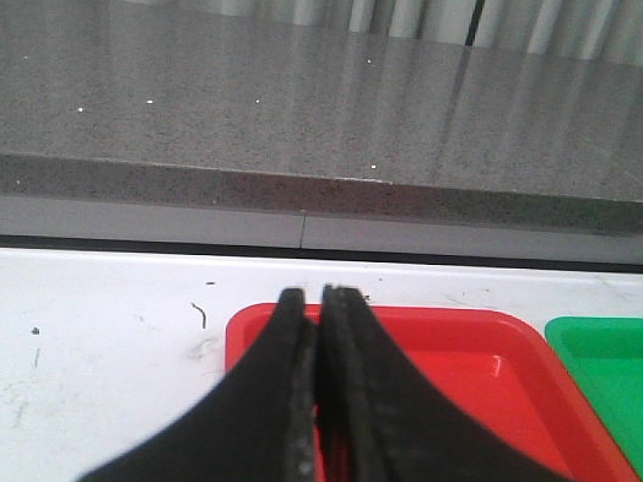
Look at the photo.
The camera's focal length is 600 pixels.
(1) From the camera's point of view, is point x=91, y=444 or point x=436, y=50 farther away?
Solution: point x=436, y=50
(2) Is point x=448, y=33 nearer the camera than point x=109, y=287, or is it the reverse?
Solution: point x=109, y=287
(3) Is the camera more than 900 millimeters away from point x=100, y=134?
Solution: no
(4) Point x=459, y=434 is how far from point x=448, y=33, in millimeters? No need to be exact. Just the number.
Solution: 1202
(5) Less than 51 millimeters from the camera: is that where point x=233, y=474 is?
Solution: no
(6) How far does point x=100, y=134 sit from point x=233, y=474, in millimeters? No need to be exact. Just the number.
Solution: 562
